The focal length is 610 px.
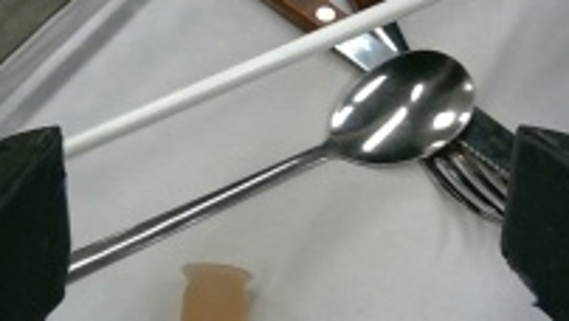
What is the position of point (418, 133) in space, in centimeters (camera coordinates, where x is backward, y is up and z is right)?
(-20.6, 0.9, 4.4)

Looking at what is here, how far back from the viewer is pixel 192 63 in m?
0.23

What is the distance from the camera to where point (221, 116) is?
218 mm

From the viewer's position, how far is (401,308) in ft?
0.64

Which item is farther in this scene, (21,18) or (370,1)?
(370,1)

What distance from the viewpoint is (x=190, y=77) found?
22.5 cm

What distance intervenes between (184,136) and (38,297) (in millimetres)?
133

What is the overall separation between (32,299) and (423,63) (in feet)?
0.52

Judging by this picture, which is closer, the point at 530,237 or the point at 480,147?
the point at 530,237

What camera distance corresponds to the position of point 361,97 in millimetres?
212

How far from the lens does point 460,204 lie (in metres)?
0.21

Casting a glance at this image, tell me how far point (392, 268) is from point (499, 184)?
0.05 metres

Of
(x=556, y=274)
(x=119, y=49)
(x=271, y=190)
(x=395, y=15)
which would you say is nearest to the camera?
(x=556, y=274)

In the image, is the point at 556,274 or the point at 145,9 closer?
the point at 556,274

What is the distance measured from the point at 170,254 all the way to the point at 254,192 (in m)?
0.04

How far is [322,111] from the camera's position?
223 mm

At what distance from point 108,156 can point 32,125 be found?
31 millimetres

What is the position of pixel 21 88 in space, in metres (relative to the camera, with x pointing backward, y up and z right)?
(-0.216, 0.026, -0.097)

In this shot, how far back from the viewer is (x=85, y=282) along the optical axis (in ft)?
0.61

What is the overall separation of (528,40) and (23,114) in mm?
195

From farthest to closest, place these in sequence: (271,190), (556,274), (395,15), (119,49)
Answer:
(119,49) → (271,190) → (395,15) → (556,274)

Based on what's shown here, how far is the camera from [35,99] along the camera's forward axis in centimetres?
21.5

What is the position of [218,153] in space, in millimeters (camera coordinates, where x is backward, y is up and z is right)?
(-212, 3, -23)
